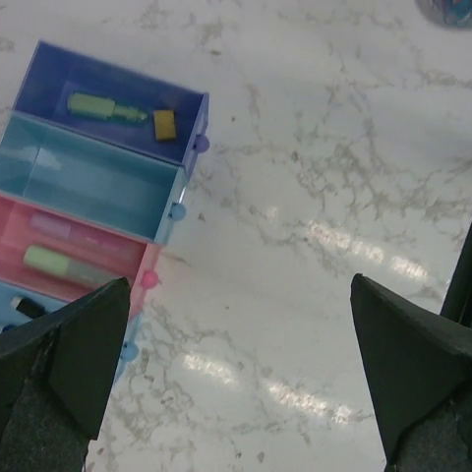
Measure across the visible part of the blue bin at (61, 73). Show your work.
True span: about 17.2 cm
Opposite edges: (28, 70), (203, 137)
Span in pixels = sqrt((203 - 28)^2 + (137 - 70)^2) = 187 px
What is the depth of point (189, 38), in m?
0.44
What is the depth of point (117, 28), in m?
0.44
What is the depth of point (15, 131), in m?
0.36
